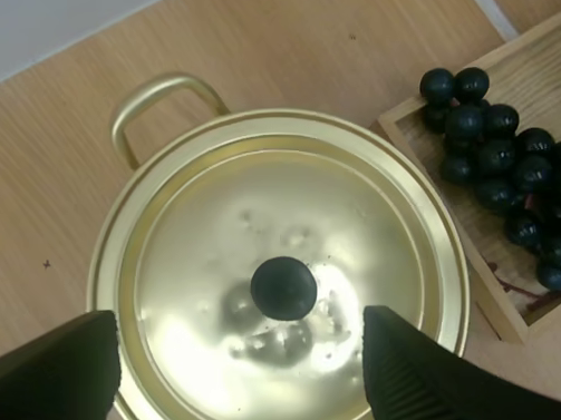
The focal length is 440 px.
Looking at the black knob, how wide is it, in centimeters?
Approximately 2.6 centimeters.
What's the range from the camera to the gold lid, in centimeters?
Looks like 19.0 centimeters.
